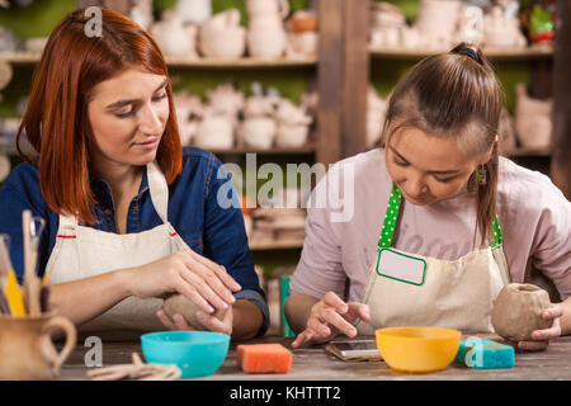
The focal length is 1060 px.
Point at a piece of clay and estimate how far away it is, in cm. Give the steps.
Location: (187, 310)
Endpoints: (164, 303), (221, 319)
Size in pixels = sqrt((221 - 164)**2 + (319 - 303)**2) = 59 px
Actual size ~ 9.4 cm
Depth = focal length * actual size / size in pixels = 1060 * 9.4 / 59 = 168.9 cm
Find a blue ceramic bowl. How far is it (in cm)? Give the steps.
Location: (187, 350)
Endpoints: (142, 347), (227, 353)
Size in pixels = sqrt((227 - 142)**2 + (353 - 347)**2) = 85 px
Actual size ~ 12.3 cm
Depth = focal length * actual size / size in pixels = 1060 * 12.3 / 85 = 153.4 cm
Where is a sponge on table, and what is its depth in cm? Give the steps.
Location: (485, 354)
Endpoints: (457, 353), (514, 357)
Size in pixels = sqrt((514 - 457)**2 + (357 - 353)**2) = 57 px
Actual size ~ 8.7 cm
Depth = focal length * actual size / size in pixels = 1060 * 8.7 / 57 = 161.8 cm
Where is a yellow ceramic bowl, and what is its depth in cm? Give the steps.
Location: (418, 348)
Endpoints: (377, 345), (457, 348)
Size in pixels = sqrt((457 - 377)**2 + (348 - 345)**2) = 80 px
Actual size ~ 11.7 cm
Depth = focal length * actual size / size in pixels = 1060 * 11.7 / 80 = 155.0 cm
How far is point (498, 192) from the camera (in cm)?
210.3
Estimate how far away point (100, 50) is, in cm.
192.1
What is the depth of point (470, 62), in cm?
193.3
